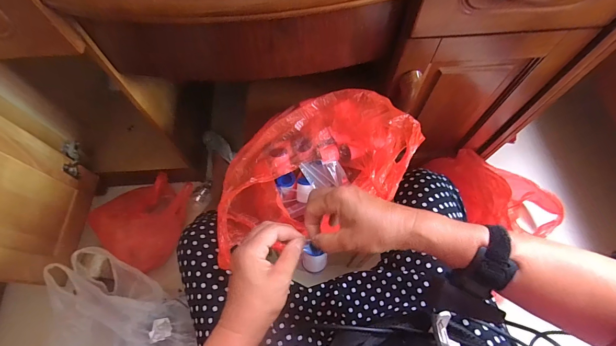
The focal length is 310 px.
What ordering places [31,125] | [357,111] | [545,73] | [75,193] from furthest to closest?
[75,193]
[31,125]
[545,73]
[357,111]

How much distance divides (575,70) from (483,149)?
30.0 centimetres

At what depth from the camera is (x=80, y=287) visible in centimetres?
62.1

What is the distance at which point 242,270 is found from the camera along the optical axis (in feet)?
1.03

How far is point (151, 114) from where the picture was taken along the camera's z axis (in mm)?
656

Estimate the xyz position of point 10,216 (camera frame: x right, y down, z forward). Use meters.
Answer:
(-0.659, 0.097, 0.681)

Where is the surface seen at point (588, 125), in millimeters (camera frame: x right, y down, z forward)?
(679, -116, 743)

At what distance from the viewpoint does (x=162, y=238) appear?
84.2 cm

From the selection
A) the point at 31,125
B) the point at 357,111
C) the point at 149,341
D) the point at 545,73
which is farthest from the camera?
the point at 31,125

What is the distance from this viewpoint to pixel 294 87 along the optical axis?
74.1cm

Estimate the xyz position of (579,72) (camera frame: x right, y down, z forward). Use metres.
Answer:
(0.462, -0.171, 0.522)

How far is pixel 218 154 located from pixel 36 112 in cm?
44.6

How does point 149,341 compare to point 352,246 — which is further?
point 149,341

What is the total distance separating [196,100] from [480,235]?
893 millimetres

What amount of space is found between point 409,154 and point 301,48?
230mm

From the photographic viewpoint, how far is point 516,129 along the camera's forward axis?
69.9cm

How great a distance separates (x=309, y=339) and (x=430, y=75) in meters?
0.47

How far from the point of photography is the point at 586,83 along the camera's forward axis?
2.268 ft

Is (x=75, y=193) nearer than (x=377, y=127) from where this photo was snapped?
No

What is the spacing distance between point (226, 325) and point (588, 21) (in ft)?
1.99

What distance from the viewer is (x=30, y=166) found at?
726mm

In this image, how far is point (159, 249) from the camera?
2.747 ft

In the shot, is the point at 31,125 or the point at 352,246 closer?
the point at 352,246
